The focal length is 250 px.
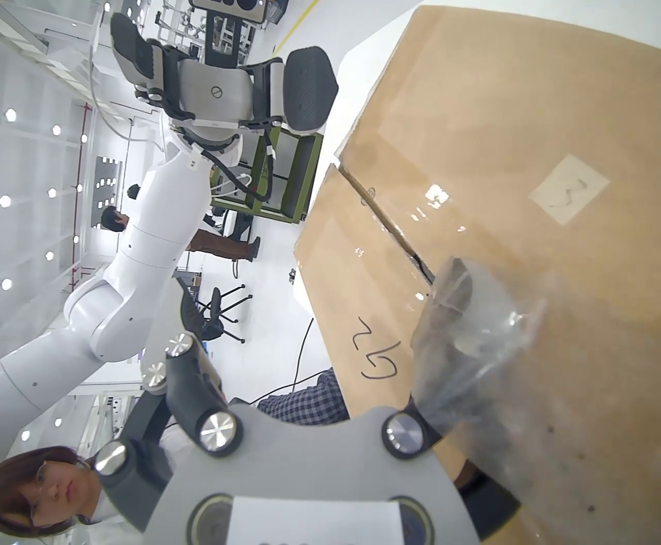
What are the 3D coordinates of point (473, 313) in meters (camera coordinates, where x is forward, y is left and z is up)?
(0.075, -0.048, -0.016)

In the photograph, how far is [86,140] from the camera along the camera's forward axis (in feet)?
15.946

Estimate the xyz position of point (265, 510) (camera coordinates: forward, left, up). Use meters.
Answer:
(0.043, 0.011, -0.048)

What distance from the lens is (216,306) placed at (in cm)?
285.9

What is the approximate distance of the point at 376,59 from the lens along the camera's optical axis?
43.4 centimetres

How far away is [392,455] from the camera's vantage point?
0.052 m

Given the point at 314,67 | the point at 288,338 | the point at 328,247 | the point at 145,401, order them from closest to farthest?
the point at 145,401 → the point at 314,67 → the point at 328,247 → the point at 288,338

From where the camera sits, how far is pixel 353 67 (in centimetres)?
50.0

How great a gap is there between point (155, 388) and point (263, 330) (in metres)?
2.636

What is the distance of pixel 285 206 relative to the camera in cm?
194.5

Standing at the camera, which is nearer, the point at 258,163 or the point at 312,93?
the point at 312,93

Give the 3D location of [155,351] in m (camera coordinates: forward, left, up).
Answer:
(0.083, 0.058, -0.031)

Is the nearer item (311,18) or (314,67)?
(314,67)

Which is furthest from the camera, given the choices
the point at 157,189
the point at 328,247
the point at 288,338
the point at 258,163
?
the point at 288,338

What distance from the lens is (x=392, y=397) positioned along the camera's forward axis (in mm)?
148

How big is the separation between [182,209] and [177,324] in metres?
0.252

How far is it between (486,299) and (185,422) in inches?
3.69

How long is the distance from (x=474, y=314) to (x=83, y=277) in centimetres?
735.9

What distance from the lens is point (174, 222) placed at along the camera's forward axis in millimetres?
299

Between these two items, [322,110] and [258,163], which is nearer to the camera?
[322,110]

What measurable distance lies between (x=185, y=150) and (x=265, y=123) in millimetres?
124

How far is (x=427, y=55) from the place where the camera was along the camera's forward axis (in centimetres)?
14.3
